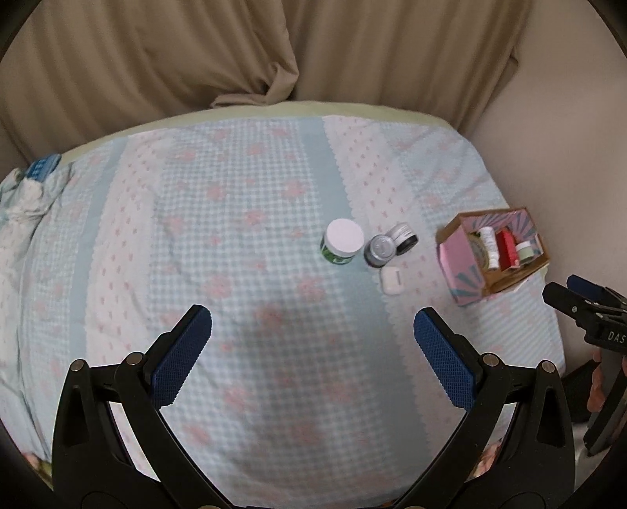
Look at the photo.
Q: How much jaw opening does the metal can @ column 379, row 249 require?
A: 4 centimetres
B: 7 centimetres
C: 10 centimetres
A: B: 7 centimetres
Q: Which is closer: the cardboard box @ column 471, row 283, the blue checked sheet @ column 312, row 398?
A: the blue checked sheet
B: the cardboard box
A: A: the blue checked sheet
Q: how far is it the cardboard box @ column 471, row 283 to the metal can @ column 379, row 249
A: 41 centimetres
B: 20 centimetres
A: B: 20 centimetres
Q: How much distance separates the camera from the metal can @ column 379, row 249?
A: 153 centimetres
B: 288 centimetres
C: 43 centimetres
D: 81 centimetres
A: C: 43 centimetres
